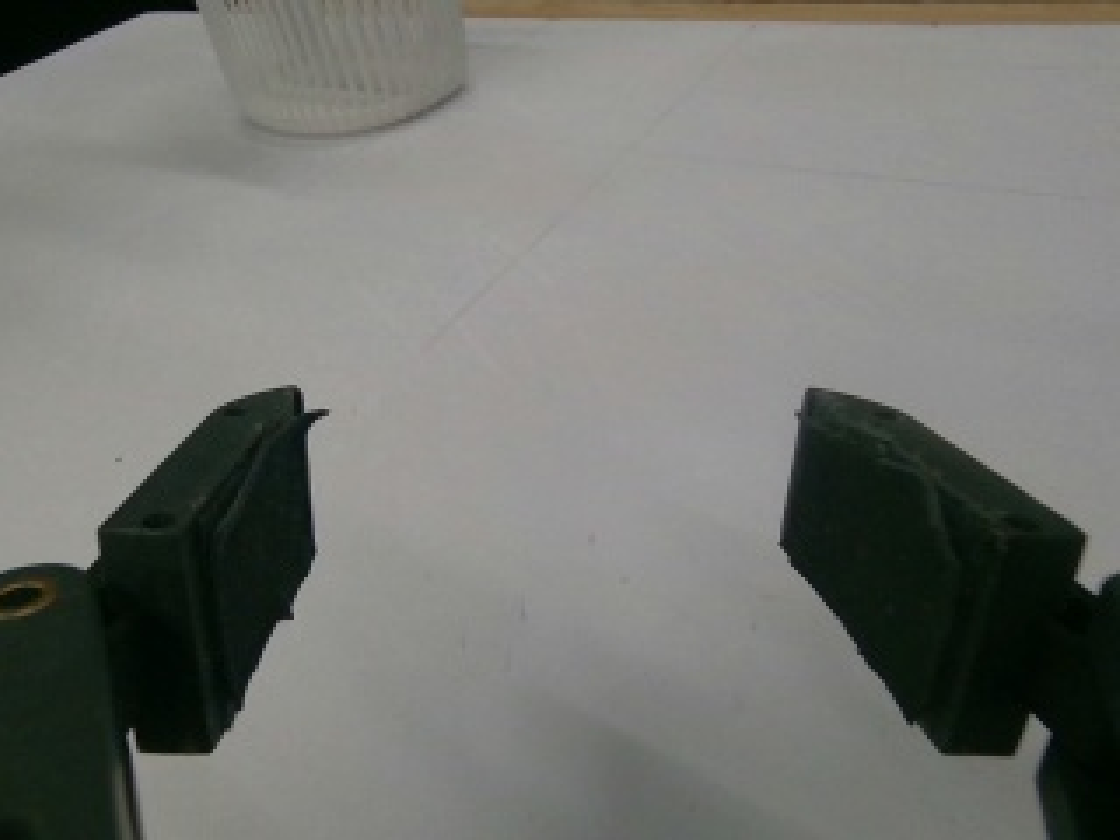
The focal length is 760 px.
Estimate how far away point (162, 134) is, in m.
0.396
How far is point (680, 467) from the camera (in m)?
0.175
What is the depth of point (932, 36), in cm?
32.8
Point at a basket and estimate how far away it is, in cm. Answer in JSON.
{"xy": [330, 71], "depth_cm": 33.1}
